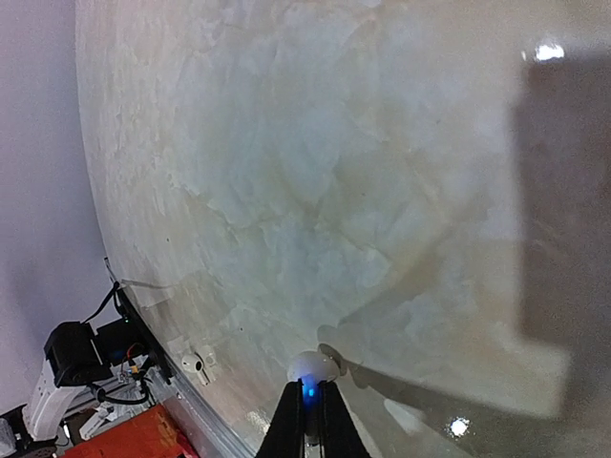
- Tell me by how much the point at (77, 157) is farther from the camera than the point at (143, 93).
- Estimated 30.6 centimetres.
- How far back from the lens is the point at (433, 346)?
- 7.4 centimetres, roughly.
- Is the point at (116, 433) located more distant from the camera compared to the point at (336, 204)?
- yep
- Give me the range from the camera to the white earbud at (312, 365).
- Estimated at 9.6 centimetres.
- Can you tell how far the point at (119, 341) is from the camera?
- The point at (119, 341) sits about 39.0 centimetres away.
